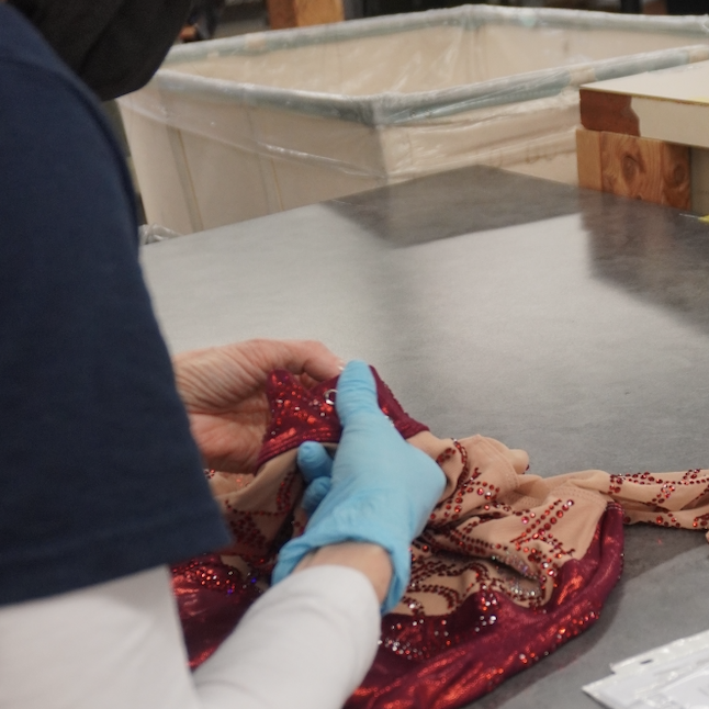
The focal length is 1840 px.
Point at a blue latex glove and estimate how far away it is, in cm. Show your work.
Location: (367, 485)
Opposite edges: (369, 369), (382, 610)
Size in pixels = √((382 − 369)² + (610 − 369)²) = 241 px
Real size ≈ 16.5 cm
Distance = focal length × real size / size in pixels = 1840 × 16.5 / 241 = 126.0 cm
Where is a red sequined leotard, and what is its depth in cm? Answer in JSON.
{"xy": [529, 553], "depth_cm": 133.9}
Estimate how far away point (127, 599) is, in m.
1.01
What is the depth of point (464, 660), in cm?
124.0
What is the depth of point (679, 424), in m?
1.58
